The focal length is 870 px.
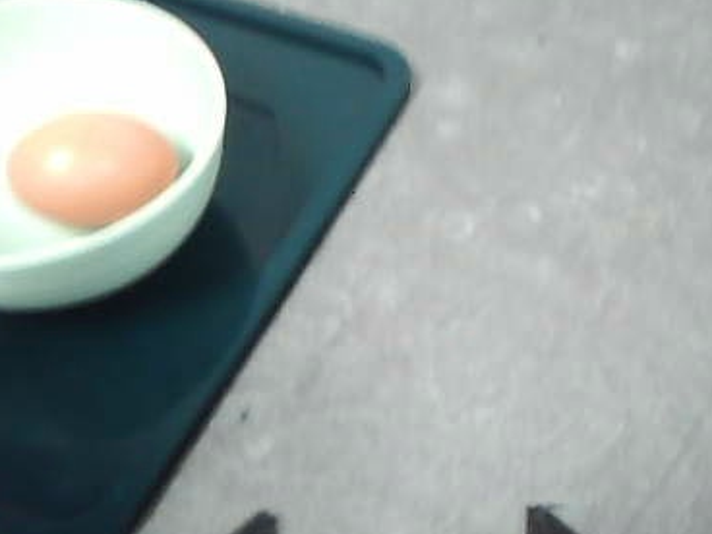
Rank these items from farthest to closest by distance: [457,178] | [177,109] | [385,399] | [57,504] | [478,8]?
1. [478,8]
2. [457,178]
3. [177,109]
4. [385,399]
5. [57,504]

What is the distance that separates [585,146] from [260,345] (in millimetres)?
169

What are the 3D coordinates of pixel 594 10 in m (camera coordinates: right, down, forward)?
(0.118, -0.126, 0.439)

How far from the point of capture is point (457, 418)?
30.0cm

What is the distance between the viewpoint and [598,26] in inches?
16.97

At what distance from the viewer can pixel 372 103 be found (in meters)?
0.390

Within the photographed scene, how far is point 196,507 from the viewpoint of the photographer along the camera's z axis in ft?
0.925

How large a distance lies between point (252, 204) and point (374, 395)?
0.100m

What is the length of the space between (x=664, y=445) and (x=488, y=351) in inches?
2.73

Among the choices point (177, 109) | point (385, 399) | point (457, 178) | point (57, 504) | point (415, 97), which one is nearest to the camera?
point (57, 504)

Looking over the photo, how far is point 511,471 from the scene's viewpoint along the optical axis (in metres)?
0.288

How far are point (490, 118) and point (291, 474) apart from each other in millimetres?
188

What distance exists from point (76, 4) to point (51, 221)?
8.7 cm

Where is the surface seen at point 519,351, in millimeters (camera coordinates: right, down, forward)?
(60, 31, 317)

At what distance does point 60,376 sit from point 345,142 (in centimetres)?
15.0

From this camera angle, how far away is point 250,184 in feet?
1.196

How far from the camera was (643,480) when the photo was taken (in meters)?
0.285

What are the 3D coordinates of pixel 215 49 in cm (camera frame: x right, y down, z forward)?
(-6.4, -10.0, 41.7)

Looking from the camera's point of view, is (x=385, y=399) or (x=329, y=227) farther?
(x=329, y=227)

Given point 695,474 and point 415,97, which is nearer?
point 695,474

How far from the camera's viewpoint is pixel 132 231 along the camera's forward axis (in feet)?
0.904

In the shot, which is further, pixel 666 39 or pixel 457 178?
pixel 666 39

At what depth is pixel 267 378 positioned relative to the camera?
31.1 cm
